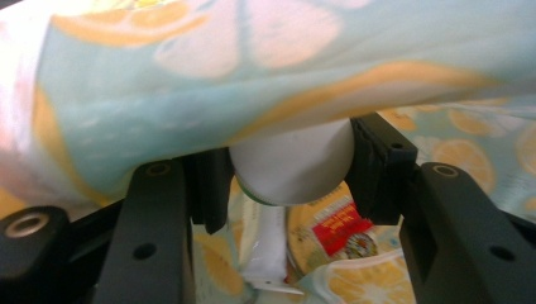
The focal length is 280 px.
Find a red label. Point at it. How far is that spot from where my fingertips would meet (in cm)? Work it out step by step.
Where the fingertips would meet: pixel (280, 140), depth ~ 10.8 cm
Red label: pixel (345, 224), depth ~ 15.4 cm
Ahead = object depth - fingertip depth = 15.4 - 10.8 = 4.6 cm
Right of the fingertips ~ 3.9 cm
Down from the fingertips ~ 4.5 cm
Total distance = sqrt(ahead**2 + right**2 + down**2) = sqrt(4.6**2 + 3.9**2 + 4.5**2) = 7.5 cm
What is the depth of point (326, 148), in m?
0.088
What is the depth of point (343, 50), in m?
0.070
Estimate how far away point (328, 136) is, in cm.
8.8
